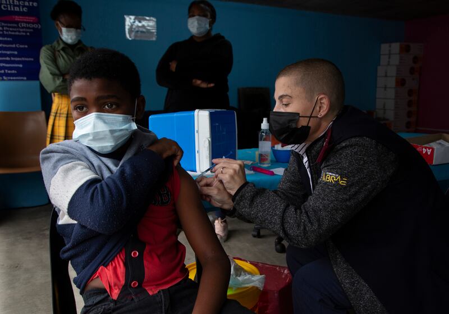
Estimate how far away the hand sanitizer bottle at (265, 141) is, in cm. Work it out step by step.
Edge pixels: (264, 117), (264, 166)
Real span across the line of sight ≈ 30.2 cm
Span in pixels = 166 - 117 = 49 px
Focal length ≈ 360 px
Distance from the camera = focal length × real span / span in pixels = 360 × 30.2 / 49 = 221.9 cm
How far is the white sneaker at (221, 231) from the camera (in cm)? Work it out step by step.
Edge pixels: (219, 217), (223, 242)
Real span across the line of sight ≈ 22.3 cm
Span in pixels = √((223 - 219)² + (242 - 217)²) = 25 px
Distance from the camera = focal length × real span / span in pixels = 360 × 22.3 / 25 = 321.1 cm
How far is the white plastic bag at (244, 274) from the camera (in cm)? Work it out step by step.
Edge pixels: (230, 276), (264, 276)
Real span across the line of sight ≈ 15.1 cm
Span in pixels = 264 - 230 = 34 px
Distance from the camera = focal length × real span / span in pixels = 360 × 15.1 / 34 = 159.9 cm
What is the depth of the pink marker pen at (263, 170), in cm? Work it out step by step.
Edge pixels: (249, 167), (274, 173)
Real span across the line of sight ≈ 14.3 cm
Span in pixels = √((274 - 249)² + (173 - 167)²) = 26 px
Distance from the camera = focal length × real span / span in pixels = 360 × 14.3 / 26 = 198.0 cm
